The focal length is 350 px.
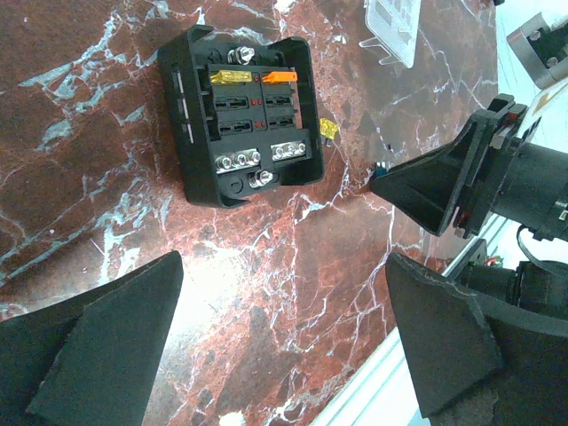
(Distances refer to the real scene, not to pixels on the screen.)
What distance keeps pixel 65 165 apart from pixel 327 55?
207 mm

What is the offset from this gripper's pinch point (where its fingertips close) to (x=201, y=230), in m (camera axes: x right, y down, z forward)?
(-0.042, -0.008, 0.053)

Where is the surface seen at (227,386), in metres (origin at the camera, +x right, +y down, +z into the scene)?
(-0.037, 0.111, 0.223)

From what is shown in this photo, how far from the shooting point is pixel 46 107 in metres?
0.145

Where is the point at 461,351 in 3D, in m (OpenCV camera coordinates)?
(0.044, 0.034, 0.086)

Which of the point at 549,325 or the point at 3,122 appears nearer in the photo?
the point at 549,325

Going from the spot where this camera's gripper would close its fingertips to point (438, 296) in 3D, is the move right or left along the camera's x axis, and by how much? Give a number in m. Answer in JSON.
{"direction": "right", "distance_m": 0.050}

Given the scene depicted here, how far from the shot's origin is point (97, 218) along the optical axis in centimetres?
16.2

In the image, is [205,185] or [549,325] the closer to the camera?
[549,325]

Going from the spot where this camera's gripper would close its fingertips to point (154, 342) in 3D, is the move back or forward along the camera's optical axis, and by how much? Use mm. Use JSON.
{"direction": "back", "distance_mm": 31}

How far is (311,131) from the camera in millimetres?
224

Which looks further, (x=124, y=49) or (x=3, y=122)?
(x=124, y=49)

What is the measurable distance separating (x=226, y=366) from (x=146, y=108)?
16.1cm

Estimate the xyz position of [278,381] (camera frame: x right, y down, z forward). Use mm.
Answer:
(-5, 124, 256)

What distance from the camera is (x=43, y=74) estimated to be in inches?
5.67

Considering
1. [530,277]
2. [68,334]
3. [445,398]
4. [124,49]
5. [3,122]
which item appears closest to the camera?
[68,334]

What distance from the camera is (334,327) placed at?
0.302 m

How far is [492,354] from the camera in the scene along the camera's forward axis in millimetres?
72

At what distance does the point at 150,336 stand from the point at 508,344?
0.331ft

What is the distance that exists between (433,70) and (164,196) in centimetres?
37.0

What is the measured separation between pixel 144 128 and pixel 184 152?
0.023 m

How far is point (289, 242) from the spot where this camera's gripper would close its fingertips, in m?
0.106

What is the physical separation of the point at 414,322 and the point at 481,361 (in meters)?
0.039

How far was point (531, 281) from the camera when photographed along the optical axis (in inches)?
16.64

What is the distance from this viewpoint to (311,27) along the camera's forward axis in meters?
0.258

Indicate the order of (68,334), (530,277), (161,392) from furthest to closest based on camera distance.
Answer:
1. (530,277)
2. (161,392)
3. (68,334)

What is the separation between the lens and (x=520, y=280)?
0.436m
